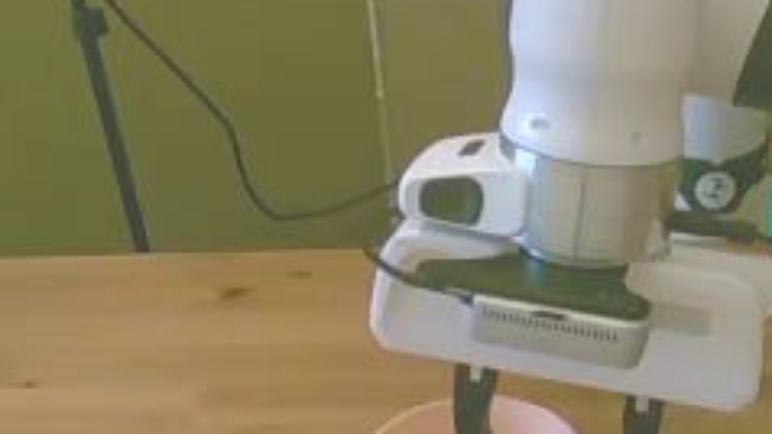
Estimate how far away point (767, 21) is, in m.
0.613
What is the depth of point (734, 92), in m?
0.643
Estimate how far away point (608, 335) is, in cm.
63.0
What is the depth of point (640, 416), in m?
0.652
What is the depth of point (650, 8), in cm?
54.1
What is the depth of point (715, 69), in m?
0.631
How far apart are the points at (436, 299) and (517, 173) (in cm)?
8.9
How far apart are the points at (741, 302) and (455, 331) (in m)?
0.143
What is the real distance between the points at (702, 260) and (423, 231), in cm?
13.4
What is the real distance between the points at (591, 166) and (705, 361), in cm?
11.7
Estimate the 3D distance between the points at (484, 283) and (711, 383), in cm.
12.2
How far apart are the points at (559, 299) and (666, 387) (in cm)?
6.8
